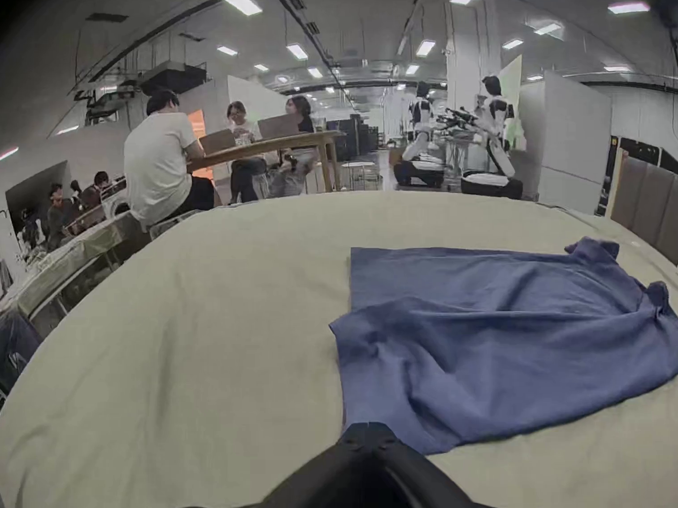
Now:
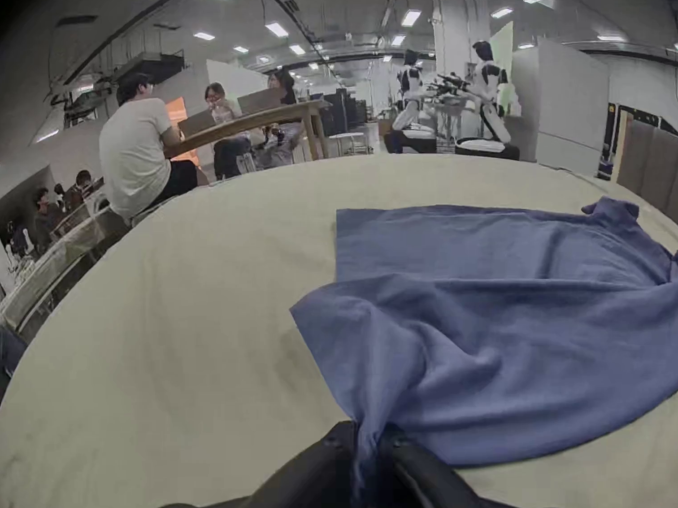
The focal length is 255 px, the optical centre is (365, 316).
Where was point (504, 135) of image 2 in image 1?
[508, 170]
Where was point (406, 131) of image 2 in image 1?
[415, 162]
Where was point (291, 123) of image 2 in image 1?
[306, 149]
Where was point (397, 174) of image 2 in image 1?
[402, 216]
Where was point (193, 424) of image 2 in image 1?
[240, 403]
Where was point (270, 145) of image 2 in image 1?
[285, 169]
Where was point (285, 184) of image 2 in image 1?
[304, 216]
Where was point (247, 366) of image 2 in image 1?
[283, 364]
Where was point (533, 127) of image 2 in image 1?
[537, 160]
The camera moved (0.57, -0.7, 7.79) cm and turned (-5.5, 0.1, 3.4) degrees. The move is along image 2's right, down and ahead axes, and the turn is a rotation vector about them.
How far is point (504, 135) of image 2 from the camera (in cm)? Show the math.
In image 1: (508, 170)
Lens distortion: too large to triangulate
Depth by eye ≈ 205.6 cm
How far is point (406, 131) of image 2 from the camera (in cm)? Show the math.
In image 1: (415, 162)
Lens distortion: too large to triangulate
Depth by eye ≈ 273.6 cm
